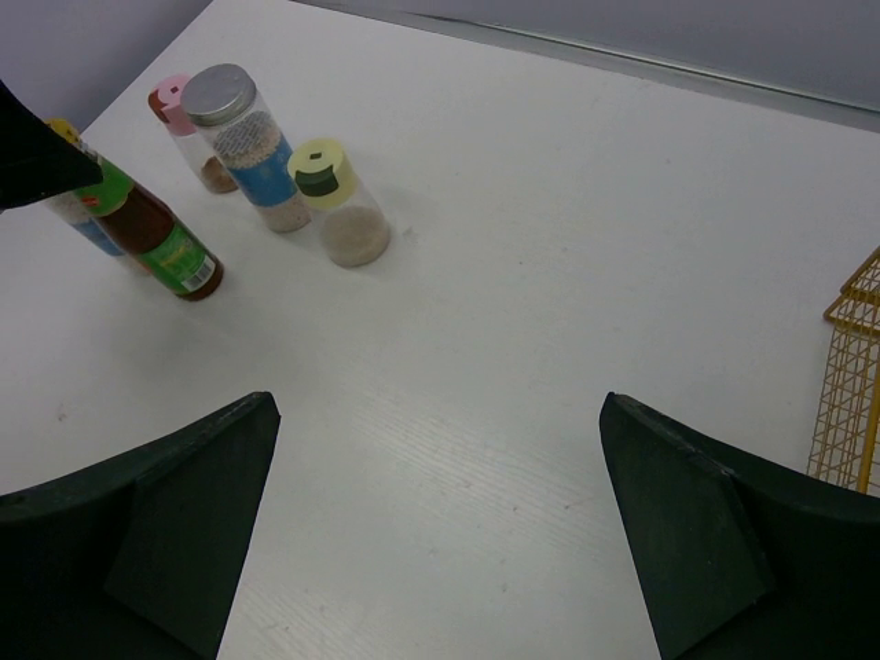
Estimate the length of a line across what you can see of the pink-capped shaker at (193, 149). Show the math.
Physical size ≈ 11.2 cm
Endpoints: (164, 80), (212, 191)
Apparent size = √((212 − 164)² + (191 − 80)²) = 121 px
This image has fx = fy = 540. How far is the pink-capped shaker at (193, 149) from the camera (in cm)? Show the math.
Depth = focal length × physical size ÷ apparent size = 540 × 11.2 ÷ 121 = 50.0 cm
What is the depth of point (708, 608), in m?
0.088
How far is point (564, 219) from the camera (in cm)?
47.5
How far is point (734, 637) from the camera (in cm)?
8.0
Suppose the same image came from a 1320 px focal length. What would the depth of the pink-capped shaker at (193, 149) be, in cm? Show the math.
Depth = focal length × physical size ÷ apparent size = 1320 × 11.2 ÷ 121 = 122.2 cm
